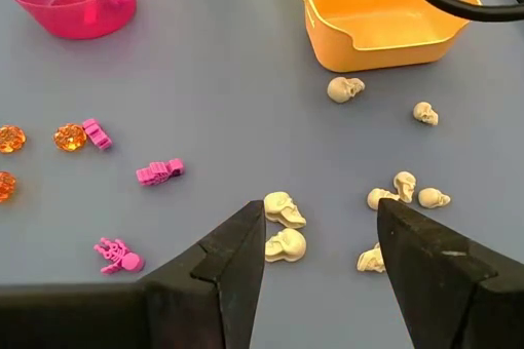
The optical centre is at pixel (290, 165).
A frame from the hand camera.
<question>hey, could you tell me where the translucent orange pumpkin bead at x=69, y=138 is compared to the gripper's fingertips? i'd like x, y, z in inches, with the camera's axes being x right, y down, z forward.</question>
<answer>(-7.5, -1.5, 6.4)</answer>
